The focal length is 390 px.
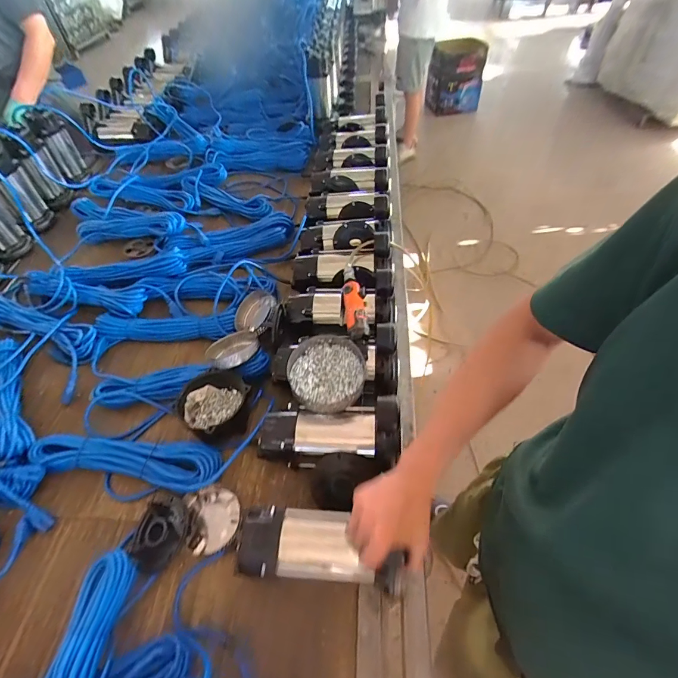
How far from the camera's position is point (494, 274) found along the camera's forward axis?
7.735ft

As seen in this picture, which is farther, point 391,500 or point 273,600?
point 273,600

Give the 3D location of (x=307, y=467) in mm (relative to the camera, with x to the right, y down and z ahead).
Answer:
(-56, 231, 694)

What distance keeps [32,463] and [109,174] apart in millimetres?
1031

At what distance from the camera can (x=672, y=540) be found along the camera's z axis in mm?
249

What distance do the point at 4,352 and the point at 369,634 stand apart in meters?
0.935

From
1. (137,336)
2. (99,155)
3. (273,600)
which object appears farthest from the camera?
(99,155)

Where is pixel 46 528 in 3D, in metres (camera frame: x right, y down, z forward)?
(-0.484, 0.313, 0.640)

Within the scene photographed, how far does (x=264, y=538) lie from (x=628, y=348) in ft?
1.639

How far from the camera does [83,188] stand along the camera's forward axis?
1.282m

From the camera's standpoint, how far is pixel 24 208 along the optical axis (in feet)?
3.946

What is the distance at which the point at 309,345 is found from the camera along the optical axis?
0.730m

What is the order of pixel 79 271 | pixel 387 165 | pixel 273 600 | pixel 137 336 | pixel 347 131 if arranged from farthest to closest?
1. pixel 347 131
2. pixel 387 165
3. pixel 79 271
4. pixel 137 336
5. pixel 273 600

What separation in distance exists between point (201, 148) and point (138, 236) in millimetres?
508

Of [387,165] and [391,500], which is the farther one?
[387,165]

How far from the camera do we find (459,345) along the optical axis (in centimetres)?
198.2

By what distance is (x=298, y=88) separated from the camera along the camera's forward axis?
1741 mm

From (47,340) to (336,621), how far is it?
841 mm

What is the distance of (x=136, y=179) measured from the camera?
49.45 inches

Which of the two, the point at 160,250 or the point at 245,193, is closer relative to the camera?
the point at 160,250

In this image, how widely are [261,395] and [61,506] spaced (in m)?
0.383

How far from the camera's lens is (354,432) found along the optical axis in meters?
0.652

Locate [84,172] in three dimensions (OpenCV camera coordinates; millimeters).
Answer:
(-928, -607, 1412)
